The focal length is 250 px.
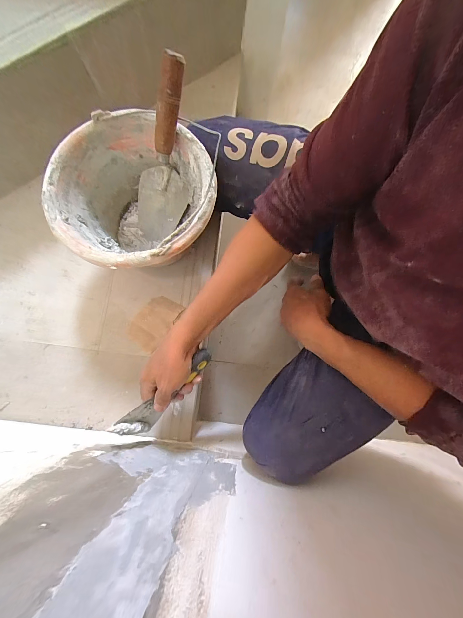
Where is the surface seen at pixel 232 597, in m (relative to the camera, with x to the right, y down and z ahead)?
(0.001, 0.211, 0.184)

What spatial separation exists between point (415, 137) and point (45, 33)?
51.8 centimetres

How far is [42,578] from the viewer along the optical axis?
0.181 m

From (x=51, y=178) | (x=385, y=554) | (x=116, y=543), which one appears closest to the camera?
(x=116, y=543)

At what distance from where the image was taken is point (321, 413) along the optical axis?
33.8 centimetres

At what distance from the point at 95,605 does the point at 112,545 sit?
5.2cm

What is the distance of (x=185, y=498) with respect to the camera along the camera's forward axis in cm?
29.4

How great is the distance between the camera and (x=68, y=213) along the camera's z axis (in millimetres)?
380

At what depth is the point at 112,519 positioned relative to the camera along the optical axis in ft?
0.814

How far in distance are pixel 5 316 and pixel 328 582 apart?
2.030ft

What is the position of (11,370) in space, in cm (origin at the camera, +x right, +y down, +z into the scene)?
(-40.7, 11.4, 46.6)

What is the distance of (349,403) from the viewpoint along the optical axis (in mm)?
341

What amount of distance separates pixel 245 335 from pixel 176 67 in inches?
20.68

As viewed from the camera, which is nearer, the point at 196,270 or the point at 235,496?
the point at 235,496

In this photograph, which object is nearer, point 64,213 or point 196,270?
point 64,213

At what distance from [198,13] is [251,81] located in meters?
0.249

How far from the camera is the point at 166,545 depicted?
0.735 ft

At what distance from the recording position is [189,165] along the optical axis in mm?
406

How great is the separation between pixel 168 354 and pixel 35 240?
392 mm

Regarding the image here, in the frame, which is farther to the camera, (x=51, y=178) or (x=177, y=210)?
(x=177, y=210)

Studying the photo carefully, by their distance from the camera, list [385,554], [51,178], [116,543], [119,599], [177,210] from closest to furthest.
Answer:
1. [119,599]
2. [116,543]
3. [385,554]
4. [51,178]
5. [177,210]

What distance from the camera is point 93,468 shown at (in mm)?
337

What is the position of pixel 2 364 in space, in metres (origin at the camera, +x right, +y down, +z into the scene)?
(-0.425, 0.103, 0.466)
